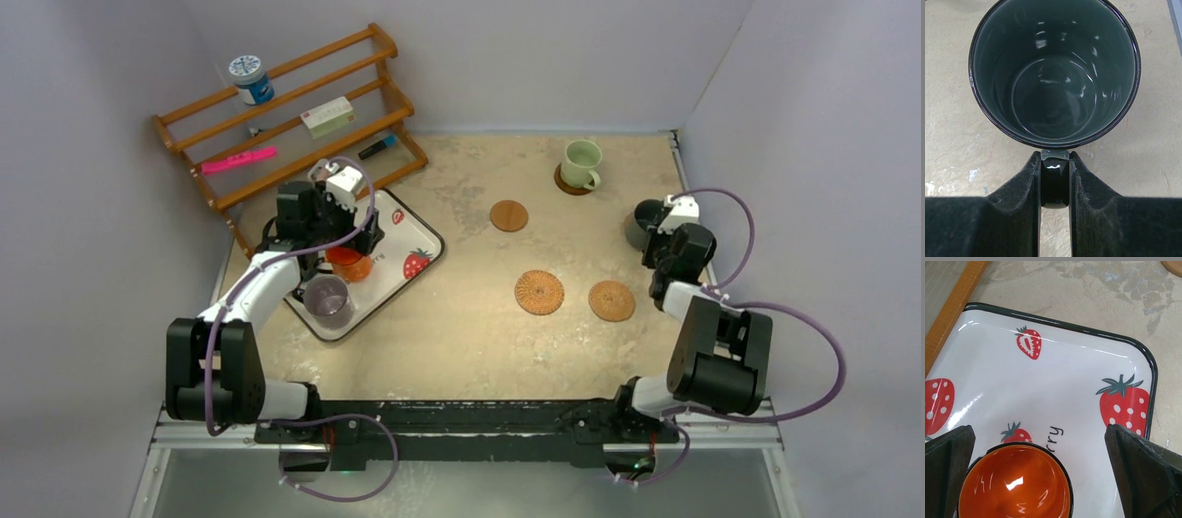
<question>Estimate the left/right move needed to align the gripper with the tray located at x=1063, y=384. Give it in mm. No need to be exact.</question>
<answer>Right 21 mm.</answer>
<question>Estimate the left/right move needed to align the gripper with the orange cup located at x=1016, y=486. Give it in mm. No need to be exact.</question>
<answer>Left 31 mm.</answer>
<question>How deep is the orange cup located at x=1016, y=486 relative to the fingertips, in the gripper's pointing direction in mm? No need to be exact.</question>
<answer>10 mm.</answer>
<question>how far till the fingertips are even with the tray located at x=1063, y=384
Give it in mm. No need to be exact.</question>
<answer>112 mm.</answer>
